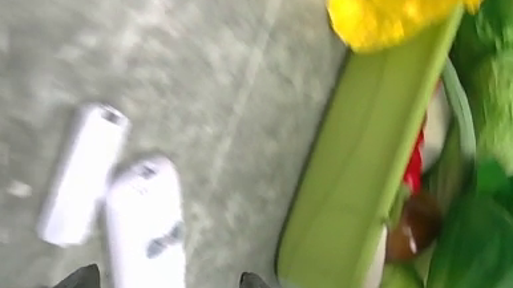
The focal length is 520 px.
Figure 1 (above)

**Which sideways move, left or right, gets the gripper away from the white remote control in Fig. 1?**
right

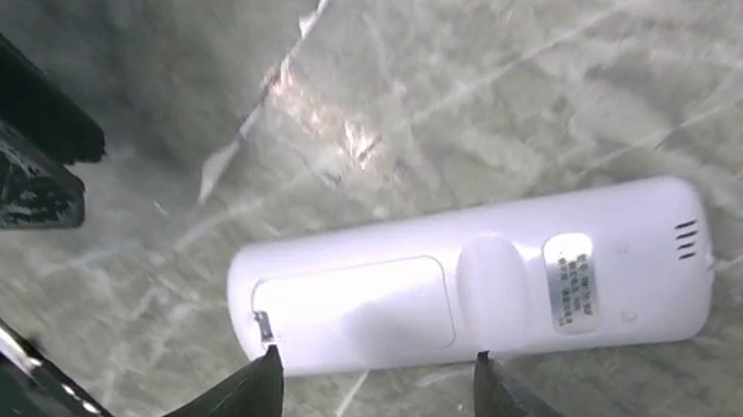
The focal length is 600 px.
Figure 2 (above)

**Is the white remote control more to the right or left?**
right

